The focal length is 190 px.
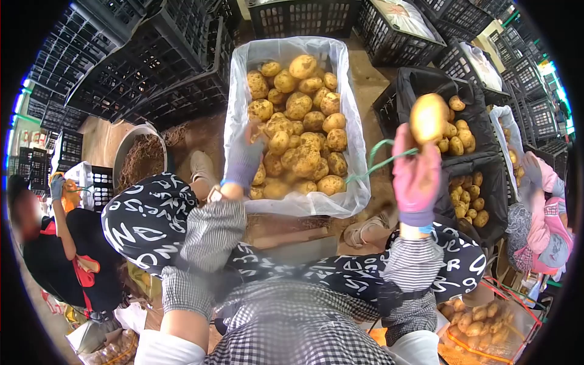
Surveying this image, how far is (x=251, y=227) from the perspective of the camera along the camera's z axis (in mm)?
703

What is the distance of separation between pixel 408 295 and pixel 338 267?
190 mm

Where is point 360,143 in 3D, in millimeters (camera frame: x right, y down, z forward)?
(159, -106, 434)

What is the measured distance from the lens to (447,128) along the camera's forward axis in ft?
1.88

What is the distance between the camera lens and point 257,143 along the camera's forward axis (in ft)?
1.17

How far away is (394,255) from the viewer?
281 millimetres

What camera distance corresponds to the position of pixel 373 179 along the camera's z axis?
2.468 ft

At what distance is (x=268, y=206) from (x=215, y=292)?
23.4 cm

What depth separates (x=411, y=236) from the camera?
268 millimetres

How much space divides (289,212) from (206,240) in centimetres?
19.3

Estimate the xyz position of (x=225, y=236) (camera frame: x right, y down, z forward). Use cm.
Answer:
(-11.6, 8.3, 28.9)

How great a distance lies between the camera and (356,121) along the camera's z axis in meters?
0.43

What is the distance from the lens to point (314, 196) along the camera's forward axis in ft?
1.43

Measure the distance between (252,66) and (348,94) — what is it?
0.33 m

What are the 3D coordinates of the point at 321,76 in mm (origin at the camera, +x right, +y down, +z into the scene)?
(85, -361, 536)

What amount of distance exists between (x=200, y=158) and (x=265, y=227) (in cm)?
38.6

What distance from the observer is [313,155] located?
46.3 centimetres
